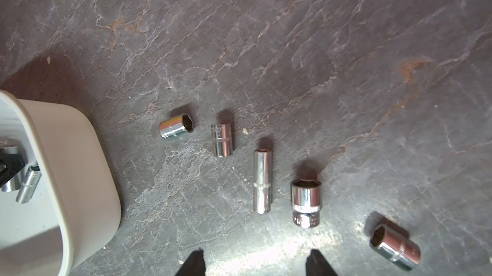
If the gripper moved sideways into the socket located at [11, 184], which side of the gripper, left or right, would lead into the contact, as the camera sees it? left
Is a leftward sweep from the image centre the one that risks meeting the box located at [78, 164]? yes
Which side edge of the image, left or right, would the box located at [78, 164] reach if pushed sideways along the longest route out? right
